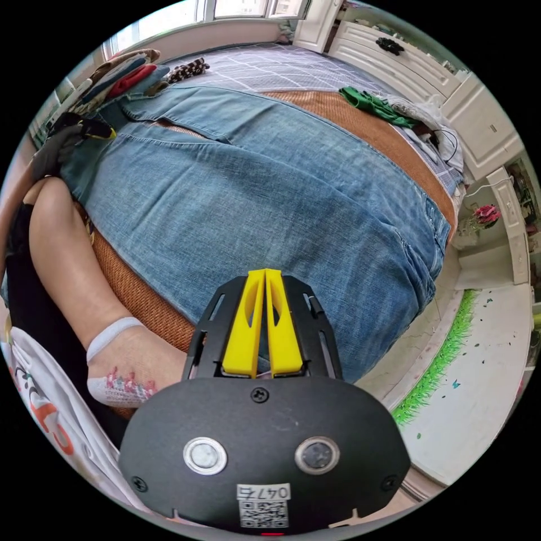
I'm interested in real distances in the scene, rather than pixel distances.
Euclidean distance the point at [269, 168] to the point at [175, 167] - 0.149m.
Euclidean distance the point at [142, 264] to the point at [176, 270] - 0.050m.
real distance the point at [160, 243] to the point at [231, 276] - 0.101m.
